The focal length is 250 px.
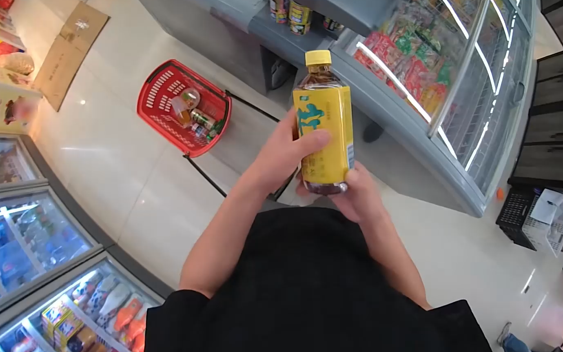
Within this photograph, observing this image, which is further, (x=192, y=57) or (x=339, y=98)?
(x=192, y=57)

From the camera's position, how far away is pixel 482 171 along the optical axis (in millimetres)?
701

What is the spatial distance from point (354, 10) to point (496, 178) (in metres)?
0.781

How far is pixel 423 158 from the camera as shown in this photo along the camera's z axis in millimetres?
659

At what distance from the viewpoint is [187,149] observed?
1079 millimetres

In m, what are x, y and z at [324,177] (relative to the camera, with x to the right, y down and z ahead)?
(0.051, 0.002, 0.296)

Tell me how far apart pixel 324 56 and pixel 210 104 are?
1.229m

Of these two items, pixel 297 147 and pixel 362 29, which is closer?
pixel 297 147

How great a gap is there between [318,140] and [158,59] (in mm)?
1667

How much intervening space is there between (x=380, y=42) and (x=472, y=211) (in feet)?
2.773

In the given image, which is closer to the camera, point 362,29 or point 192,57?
point 362,29

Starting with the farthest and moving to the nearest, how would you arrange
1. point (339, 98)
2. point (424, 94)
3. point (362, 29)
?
point (424, 94) > point (362, 29) > point (339, 98)

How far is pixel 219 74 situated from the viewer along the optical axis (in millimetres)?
1240

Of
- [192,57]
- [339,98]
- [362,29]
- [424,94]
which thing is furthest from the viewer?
[192,57]

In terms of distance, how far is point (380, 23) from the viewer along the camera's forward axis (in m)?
0.299

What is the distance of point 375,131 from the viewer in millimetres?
1267

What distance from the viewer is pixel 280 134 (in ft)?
0.997

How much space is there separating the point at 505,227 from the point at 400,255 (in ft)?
6.467

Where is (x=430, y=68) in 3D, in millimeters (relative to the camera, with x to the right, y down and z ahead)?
(849, -604, 1152)

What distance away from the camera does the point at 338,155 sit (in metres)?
0.279

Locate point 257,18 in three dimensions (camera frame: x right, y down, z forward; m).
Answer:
(-0.068, -0.391, 0.539)

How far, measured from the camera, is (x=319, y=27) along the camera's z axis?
1.688ft

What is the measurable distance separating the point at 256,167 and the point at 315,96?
112mm
